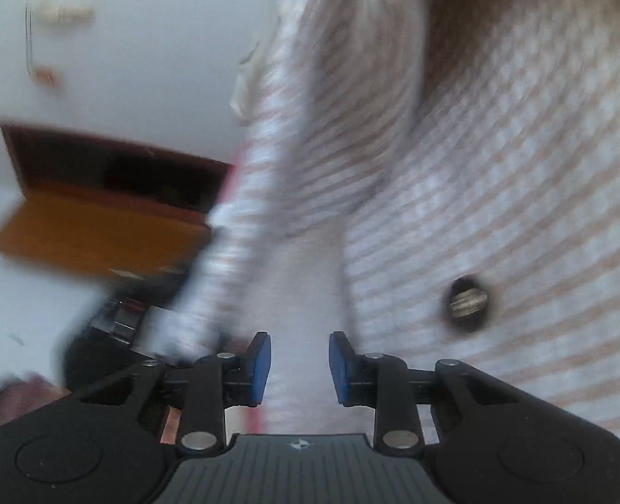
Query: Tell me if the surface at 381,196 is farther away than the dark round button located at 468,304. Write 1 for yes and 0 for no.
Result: 1
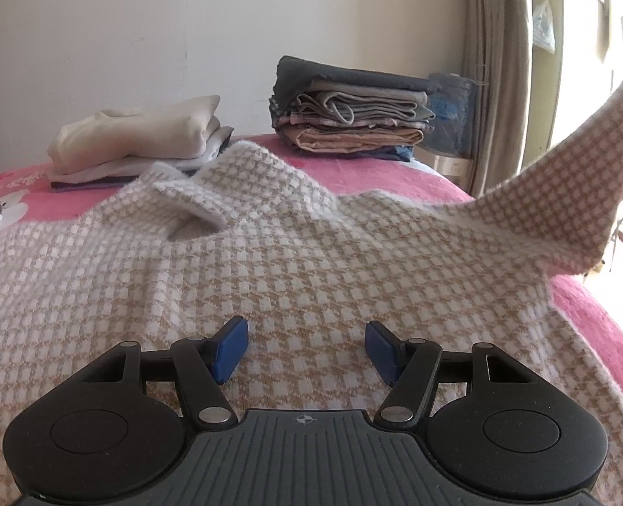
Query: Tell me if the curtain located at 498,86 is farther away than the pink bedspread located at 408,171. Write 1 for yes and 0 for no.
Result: 1
